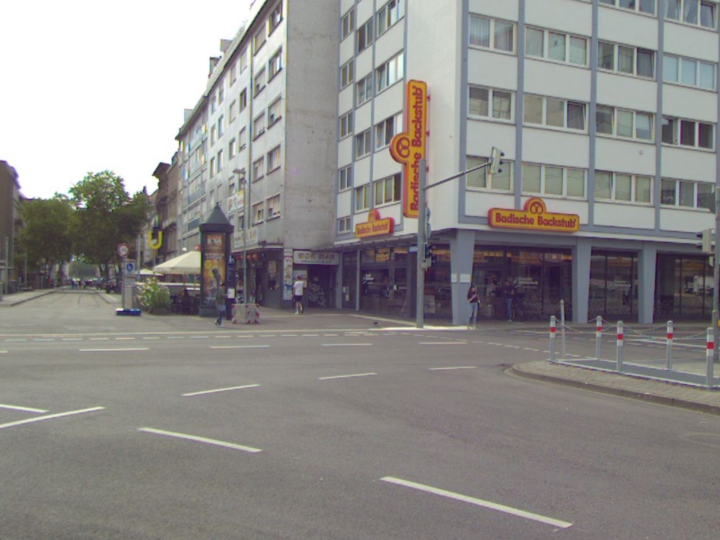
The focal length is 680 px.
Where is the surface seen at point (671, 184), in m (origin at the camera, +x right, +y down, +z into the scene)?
(14.78, -3.91, 32.06)

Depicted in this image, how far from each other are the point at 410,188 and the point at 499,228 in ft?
13.5

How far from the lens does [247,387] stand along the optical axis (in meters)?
10.2

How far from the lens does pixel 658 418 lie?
8.64m

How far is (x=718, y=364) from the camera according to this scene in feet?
48.7

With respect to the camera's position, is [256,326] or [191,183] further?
[191,183]

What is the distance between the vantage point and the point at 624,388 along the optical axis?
10984 mm

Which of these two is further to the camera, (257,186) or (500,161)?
(257,186)

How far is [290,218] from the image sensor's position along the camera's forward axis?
39.8 m

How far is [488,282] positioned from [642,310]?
8.70m

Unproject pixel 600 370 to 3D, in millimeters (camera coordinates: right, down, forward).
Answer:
(4606, 1842, 12885)

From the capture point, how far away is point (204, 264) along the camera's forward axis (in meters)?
33.3

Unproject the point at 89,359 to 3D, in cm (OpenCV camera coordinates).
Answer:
(-520, 166, 1329)

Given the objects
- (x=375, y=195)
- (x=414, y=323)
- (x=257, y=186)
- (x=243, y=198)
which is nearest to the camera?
(x=414, y=323)

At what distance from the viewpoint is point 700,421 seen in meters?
8.56

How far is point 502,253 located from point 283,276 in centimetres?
1339

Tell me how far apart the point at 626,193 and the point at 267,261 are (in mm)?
21257

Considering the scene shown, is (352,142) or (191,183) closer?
(352,142)

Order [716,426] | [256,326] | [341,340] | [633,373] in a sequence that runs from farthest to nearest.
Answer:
[256,326] > [341,340] > [633,373] > [716,426]

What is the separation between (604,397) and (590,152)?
21872 mm

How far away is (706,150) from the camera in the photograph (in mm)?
32836

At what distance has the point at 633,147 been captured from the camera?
31.1 metres

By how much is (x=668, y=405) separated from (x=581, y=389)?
1586 mm
